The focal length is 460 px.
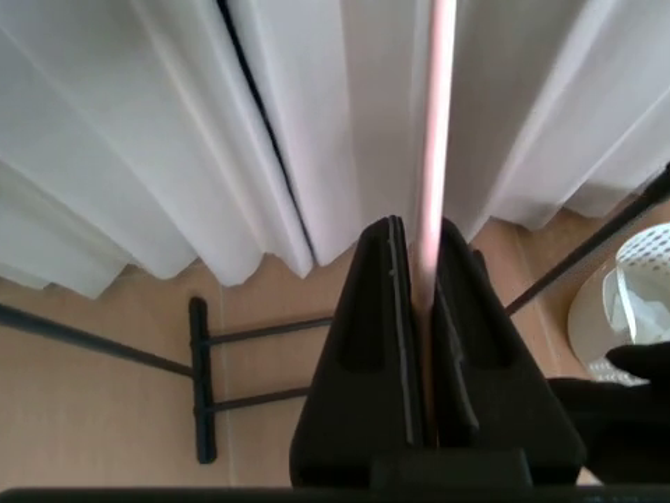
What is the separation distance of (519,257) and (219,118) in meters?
0.91

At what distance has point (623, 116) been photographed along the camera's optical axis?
75.8cm

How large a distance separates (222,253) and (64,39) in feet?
1.90

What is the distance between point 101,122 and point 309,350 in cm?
75.0

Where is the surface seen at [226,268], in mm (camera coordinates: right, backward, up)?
(-249, -1091, -40)

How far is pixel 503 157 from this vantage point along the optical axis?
0.83m

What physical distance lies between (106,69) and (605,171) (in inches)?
40.53

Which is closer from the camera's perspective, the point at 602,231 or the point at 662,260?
the point at 602,231

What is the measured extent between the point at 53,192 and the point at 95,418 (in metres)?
0.65

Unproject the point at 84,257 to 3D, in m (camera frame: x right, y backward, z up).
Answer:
(-0.557, -1.067, -0.014)

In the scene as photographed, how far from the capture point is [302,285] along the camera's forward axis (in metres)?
1.24

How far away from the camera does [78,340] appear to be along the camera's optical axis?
64.7 cm

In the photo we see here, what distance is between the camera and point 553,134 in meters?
0.89

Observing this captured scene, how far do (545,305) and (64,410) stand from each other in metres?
1.24

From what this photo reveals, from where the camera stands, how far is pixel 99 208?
0.83 m

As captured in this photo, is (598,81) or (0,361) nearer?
(598,81)

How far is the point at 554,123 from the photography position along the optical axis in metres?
0.86

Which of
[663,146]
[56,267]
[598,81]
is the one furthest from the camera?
[56,267]

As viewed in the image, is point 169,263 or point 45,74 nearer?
point 45,74

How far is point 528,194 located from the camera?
43.22 inches

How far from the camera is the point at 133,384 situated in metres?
1.17

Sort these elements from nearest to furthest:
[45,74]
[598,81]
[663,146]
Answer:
[45,74] → [598,81] → [663,146]

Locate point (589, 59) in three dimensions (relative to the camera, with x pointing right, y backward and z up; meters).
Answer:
(0.415, -0.704, 0.313)
